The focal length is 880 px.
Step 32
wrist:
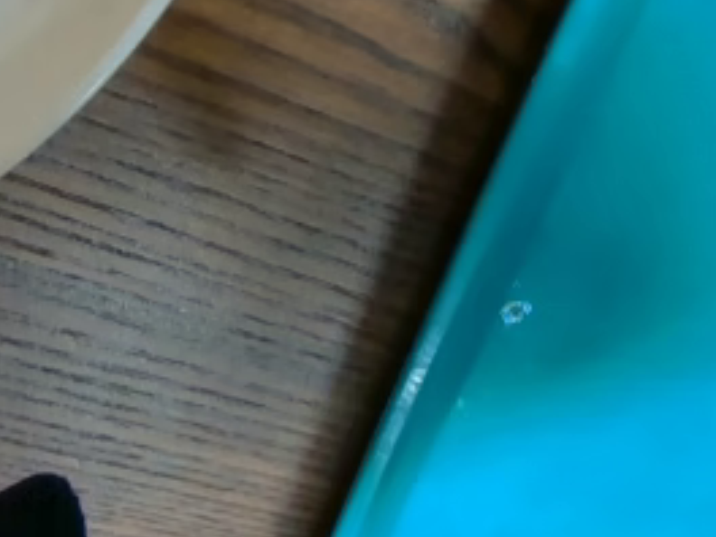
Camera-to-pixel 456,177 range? Roughly 13.1 cm.
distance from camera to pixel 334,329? Roughly 14.5 cm.
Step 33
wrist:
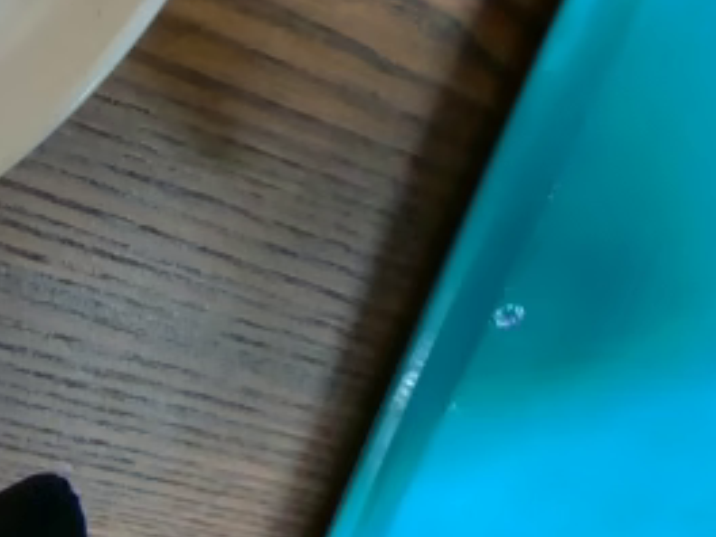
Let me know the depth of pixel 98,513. Roughly 16.4 cm.
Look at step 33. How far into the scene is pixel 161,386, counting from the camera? Roughly 15.0 cm.
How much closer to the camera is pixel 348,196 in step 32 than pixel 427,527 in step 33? 3.3 cm.
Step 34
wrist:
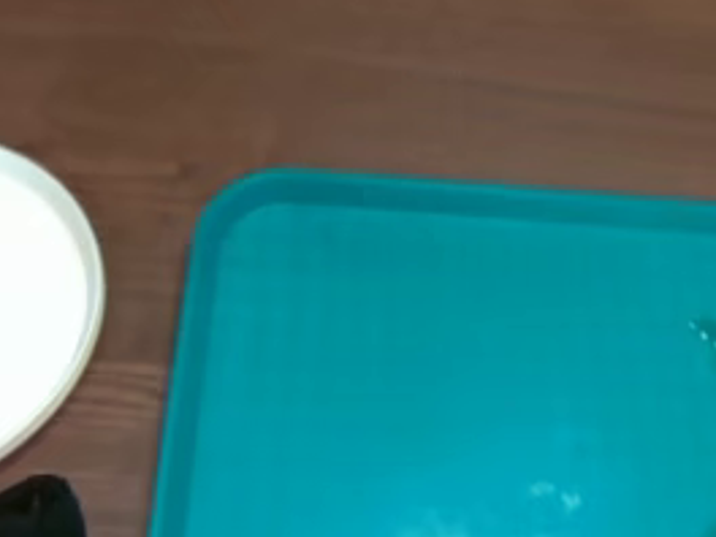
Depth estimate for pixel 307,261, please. Roughly 49.4 cm.
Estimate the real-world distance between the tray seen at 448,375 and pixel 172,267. Roughly 15.7 cm.
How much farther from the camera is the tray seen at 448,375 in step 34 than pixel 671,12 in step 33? 35.5 cm.
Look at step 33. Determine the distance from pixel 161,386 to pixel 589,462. Roughly 7.5 cm.
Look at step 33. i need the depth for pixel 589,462 Roughly 15.8 cm.
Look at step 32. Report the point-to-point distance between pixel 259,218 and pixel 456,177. Roughly 3.0 cm.
